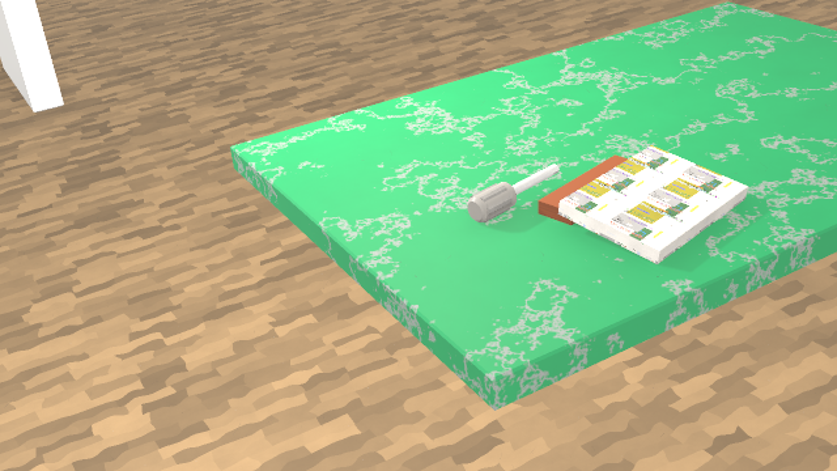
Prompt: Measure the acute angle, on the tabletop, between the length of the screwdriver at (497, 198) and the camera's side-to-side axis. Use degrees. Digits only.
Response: 42

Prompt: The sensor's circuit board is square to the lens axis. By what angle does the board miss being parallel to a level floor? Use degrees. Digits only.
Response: 61

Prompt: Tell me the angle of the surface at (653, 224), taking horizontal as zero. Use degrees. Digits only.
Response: 8

